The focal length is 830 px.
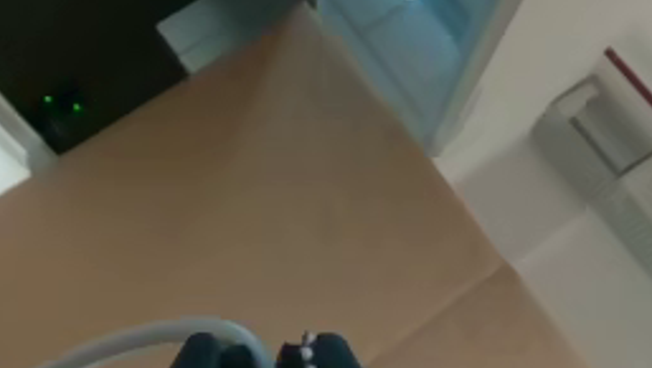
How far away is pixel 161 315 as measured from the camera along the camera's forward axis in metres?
0.960

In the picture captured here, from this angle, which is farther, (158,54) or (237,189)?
(158,54)

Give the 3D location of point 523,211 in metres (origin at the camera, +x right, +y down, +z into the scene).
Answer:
(0.800, 0.105, 3.482)

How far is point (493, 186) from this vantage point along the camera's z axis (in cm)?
350.4

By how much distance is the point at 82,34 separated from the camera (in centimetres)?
90.6

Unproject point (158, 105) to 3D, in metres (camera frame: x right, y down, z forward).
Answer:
(-0.209, -0.098, 1.008)

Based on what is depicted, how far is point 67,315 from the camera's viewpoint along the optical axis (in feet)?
3.165

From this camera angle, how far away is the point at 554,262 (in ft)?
11.285

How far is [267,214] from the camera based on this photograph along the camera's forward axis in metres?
0.969

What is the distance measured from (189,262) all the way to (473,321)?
328mm

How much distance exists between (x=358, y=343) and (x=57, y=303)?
1.158ft

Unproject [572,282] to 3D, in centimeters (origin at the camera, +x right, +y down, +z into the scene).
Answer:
(96.8, 38.3, 342.2)

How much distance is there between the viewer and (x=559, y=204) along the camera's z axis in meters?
3.484

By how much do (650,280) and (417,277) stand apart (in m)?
2.735

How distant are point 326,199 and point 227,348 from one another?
0.881m

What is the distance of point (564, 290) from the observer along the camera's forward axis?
341.5 centimetres

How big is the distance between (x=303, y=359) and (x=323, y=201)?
0.882 m

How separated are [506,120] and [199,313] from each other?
7.022 feet

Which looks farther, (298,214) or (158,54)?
(158,54)

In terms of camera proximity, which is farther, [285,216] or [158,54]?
[158,54]

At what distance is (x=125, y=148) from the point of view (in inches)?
39.17
